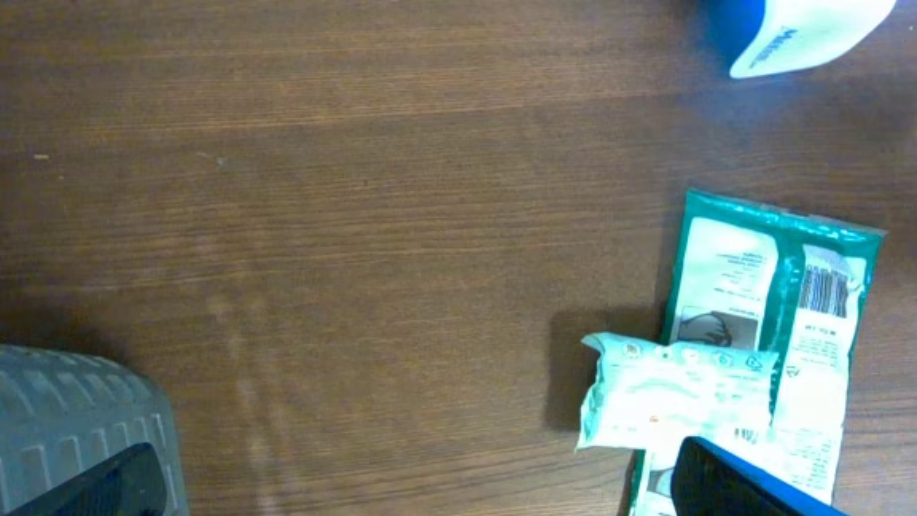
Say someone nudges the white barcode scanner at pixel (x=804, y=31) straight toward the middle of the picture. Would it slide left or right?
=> Left
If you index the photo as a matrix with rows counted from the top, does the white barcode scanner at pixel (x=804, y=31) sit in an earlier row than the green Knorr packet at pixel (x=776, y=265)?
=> Yes
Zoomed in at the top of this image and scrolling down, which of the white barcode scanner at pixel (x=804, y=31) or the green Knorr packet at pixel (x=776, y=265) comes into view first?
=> The white barcode scanner
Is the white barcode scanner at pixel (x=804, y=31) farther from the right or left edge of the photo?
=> Left
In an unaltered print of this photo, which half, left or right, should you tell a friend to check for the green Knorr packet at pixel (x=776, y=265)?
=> Right
